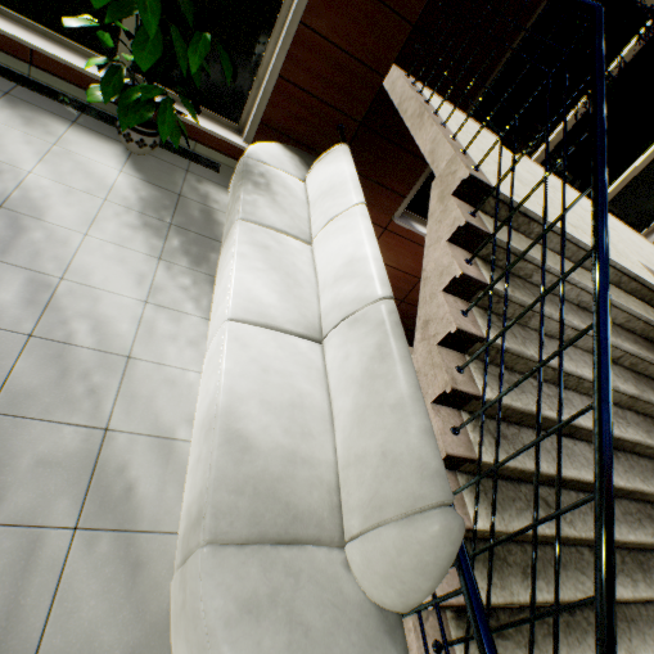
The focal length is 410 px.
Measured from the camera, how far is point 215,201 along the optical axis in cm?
421

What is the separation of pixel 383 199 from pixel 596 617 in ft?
15.5

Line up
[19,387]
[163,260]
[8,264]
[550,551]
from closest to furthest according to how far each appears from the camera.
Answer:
[19,387], [550,551], [8,264], [163,260]

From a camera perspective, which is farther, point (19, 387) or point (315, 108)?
point (315, 108)

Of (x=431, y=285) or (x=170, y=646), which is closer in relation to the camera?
(x=170, y=646)

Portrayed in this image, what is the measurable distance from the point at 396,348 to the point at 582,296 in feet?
6.10

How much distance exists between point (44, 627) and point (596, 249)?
2695mm

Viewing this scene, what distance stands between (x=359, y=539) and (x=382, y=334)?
0.99 meters

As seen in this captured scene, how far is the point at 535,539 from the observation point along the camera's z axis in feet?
5.30

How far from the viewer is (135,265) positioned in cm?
312

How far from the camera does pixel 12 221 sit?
2.86m

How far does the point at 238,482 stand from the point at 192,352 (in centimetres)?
132

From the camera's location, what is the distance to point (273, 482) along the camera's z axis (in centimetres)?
178

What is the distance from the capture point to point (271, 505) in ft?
5.63

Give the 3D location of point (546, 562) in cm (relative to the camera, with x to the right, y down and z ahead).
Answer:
(131, 140, 235)

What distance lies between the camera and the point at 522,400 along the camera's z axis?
241cm

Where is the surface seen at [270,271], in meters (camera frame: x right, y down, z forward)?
(-0.37, -0.37, 2.77)

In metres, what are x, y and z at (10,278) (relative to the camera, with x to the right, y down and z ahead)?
(-1.87, -0.29, 2.58)

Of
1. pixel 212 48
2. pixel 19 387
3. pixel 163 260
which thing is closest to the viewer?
pixel 19 387

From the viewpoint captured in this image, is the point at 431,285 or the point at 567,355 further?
the point at 567,355

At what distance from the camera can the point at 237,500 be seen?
1.68 metres

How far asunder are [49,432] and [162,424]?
52cm

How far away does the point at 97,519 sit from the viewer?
195cm
